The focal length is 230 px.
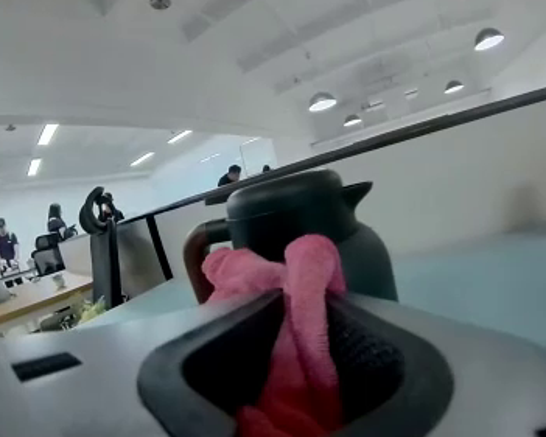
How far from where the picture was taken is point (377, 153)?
428 mm

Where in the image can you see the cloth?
(290, 350)

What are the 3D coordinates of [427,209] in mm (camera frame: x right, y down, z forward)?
(308, -9, 413)

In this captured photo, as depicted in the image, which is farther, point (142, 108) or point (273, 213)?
point (142, 108)

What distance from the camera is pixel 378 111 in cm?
551.6

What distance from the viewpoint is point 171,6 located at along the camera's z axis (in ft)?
7.28

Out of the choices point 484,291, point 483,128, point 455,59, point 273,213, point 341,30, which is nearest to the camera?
point 273,213

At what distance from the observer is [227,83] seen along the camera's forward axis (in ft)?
12.80

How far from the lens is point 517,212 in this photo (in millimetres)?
323

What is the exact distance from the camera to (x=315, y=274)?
0.318ft

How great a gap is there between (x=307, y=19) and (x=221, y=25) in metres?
1.50

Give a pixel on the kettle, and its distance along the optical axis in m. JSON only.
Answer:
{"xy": [296, 207], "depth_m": 0.144}

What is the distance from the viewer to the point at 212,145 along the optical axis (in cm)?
582.6

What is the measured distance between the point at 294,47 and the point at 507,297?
15.255 ft

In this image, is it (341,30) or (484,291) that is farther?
(341,30)

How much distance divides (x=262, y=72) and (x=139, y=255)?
454.9 cm

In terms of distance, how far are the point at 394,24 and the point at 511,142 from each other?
4.88 meters

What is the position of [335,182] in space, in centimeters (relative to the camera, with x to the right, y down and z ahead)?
(4.3, -2.4, 15.5)

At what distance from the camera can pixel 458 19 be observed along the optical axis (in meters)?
2.80
